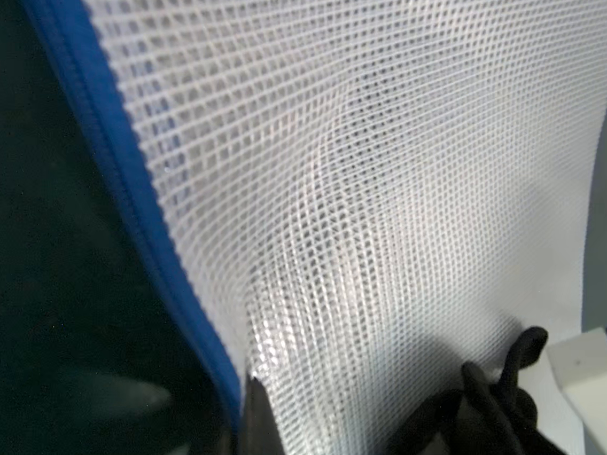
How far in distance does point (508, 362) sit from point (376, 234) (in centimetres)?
11.0

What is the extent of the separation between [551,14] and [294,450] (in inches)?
6.25

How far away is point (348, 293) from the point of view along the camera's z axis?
115 millimetres

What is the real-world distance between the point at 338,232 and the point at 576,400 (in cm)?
11.9

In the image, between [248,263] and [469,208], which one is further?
[469,208]

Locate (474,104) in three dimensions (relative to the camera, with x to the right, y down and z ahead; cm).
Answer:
(5.5, -3.8, 12.8)

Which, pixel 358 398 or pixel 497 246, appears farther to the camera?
pixel 497 246

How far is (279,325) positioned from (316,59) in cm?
6.5

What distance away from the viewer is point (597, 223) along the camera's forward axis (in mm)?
230

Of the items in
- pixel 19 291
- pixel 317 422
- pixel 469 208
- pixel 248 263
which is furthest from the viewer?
pixel 469 208

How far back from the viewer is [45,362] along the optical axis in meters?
0.066

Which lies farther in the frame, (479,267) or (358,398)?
(479,267)

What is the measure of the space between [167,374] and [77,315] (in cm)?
2.6

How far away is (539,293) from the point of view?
19.9 centimetres

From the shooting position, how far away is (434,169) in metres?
0.125

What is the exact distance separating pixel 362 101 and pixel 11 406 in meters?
0.102

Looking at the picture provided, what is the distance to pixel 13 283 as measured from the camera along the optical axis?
60mm

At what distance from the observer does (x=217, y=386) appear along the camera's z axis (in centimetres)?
8.8

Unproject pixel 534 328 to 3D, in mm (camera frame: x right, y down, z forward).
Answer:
(108, 44, 197)

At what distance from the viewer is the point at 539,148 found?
6.48 inches

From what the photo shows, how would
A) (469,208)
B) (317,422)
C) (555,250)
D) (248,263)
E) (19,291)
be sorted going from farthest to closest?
(555,250)
(469,208)
(317,422)
(248,263)
(19,291)

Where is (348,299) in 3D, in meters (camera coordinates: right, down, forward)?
(0.012, 0.020, 0.115)

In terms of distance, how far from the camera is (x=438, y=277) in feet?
0.469
